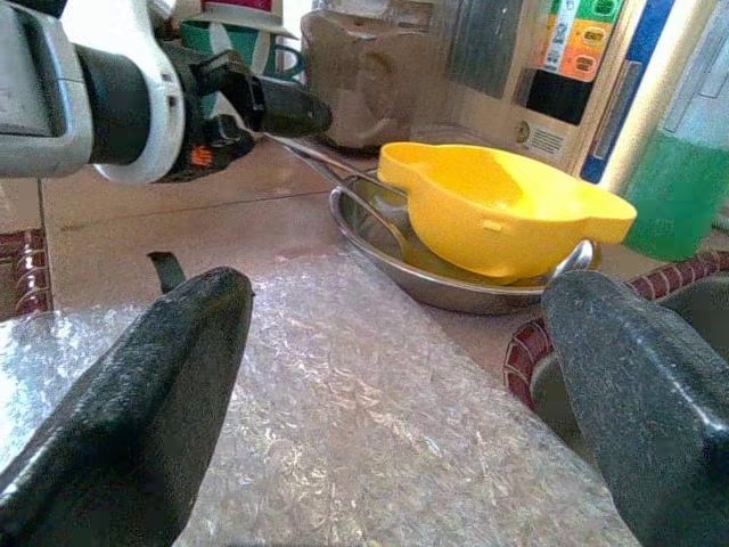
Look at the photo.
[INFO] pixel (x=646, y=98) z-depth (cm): 32
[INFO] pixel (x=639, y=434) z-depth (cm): 7
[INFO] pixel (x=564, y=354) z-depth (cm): 9
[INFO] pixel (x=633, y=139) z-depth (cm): 33
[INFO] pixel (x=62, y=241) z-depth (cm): 26
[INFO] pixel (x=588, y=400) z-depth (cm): 8
